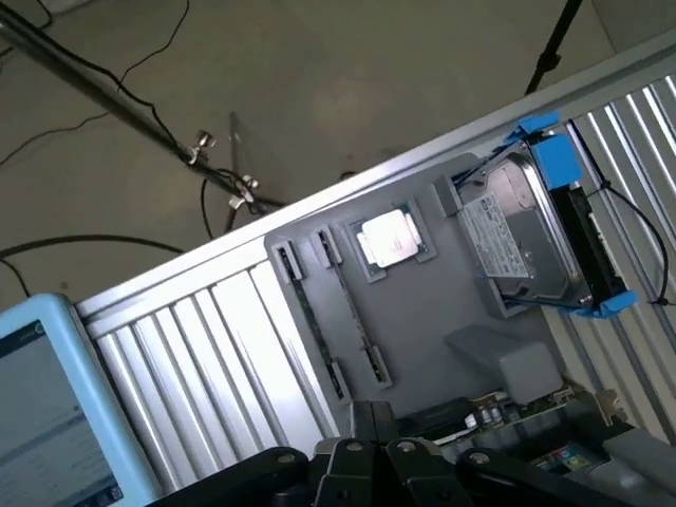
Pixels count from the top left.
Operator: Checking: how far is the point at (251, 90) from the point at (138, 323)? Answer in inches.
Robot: 41.4 inches
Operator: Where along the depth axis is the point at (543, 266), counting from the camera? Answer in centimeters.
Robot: 24.6 centimeters
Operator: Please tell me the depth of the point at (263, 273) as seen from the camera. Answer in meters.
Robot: 0.383 meters
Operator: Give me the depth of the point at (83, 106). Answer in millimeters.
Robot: 1261 millimeters
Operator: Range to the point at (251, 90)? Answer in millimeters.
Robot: 1257 millimeters
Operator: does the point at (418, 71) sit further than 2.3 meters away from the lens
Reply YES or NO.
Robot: NO
